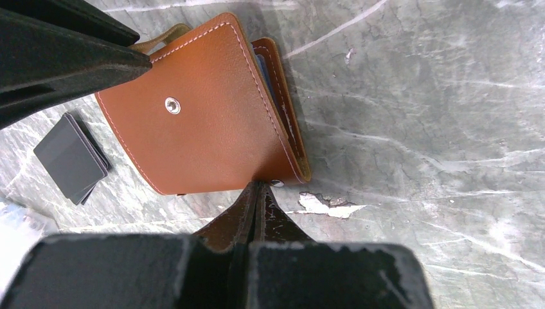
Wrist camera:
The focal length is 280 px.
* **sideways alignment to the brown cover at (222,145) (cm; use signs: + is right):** -1.9
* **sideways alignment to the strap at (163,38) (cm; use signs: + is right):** -4.4
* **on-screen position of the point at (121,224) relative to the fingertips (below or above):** below
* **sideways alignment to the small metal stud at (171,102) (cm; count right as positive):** -4.4
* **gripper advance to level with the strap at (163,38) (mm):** 41
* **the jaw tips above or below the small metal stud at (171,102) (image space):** below
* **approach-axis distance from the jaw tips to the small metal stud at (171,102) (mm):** 26
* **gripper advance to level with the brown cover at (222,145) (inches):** 0.5
